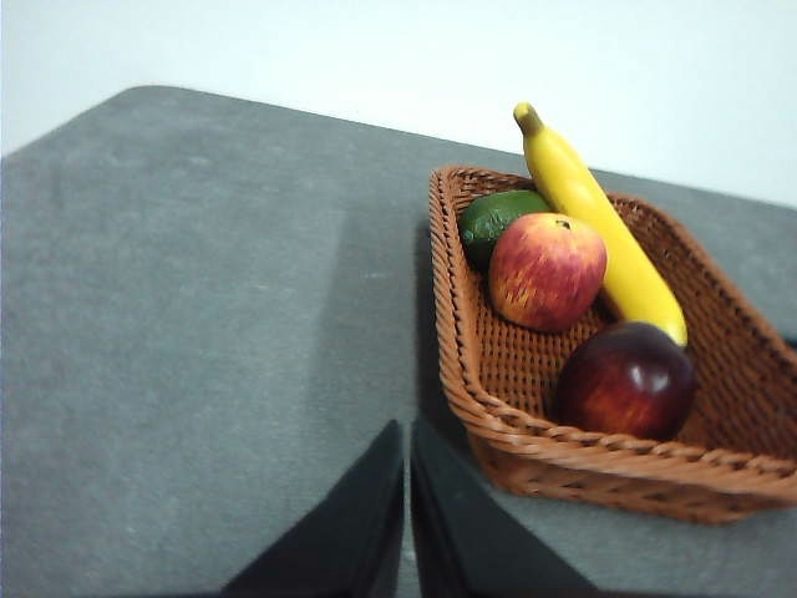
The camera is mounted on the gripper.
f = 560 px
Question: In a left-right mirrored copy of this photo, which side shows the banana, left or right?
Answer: left

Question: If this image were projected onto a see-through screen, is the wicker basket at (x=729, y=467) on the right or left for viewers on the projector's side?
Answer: right

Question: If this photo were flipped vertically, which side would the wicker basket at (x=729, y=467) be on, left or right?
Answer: right

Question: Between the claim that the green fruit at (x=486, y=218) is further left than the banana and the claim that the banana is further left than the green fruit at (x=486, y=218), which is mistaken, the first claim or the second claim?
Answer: the second claim

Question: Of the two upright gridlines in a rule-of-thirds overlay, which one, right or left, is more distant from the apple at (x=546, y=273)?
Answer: left

